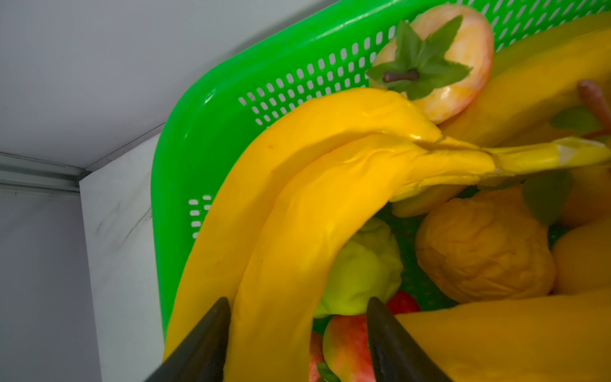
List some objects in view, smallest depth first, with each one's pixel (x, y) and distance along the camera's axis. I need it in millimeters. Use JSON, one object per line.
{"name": "persimmon with green leaves", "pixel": [441, 60], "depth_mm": 97}
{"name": "yellow-green fruit", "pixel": [488, 245], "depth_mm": 111}
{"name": "yellow-green fruit", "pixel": [369, 265], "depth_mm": 127}
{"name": "green plastic basket", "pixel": [331, 50], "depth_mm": 134}

